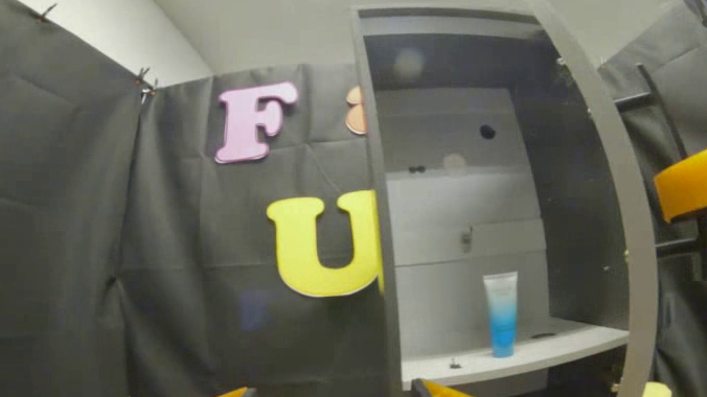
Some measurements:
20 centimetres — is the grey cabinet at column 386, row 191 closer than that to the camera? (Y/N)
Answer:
N
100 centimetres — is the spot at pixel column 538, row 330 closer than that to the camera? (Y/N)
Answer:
Y
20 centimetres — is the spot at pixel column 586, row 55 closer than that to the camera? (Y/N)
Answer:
N
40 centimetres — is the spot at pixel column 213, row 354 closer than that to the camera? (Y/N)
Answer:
N
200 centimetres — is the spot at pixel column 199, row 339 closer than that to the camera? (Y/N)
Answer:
Y
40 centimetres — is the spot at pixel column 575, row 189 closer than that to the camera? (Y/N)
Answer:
N
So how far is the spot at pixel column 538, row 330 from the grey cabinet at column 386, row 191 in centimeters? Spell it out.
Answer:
Forty-five centimetres
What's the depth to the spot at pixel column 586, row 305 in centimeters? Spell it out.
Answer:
Fifty centimetres
